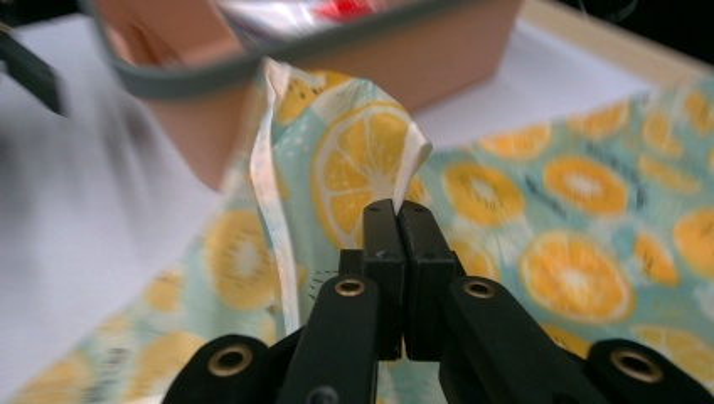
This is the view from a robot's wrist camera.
Which one's further back, the surface at (152, 69) or the surface at (531, 275)?
The surface at (531, 275)
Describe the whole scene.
A black two-fingered gripper pinches a raised fold of a light blue-green cloth or sheet printed with yellow and orange citrus slices. The patterned material lies across a white surface. Behind it is a pink container with a grey rim and something shiny with a bit of red inside.
Looking at this photo, what's the depth of the bin near (438, 58)? In millimetres, please. Roughly is fine.
About 233 mm
distance from camera to the surface at (100, 239)? In millimetres, please. Roughly is fine.
About 209 mm
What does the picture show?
A black gripper is holding up part of a citrus-patterned sheet on a white surface, in front of a pink container.
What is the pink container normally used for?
Holding and storing items.
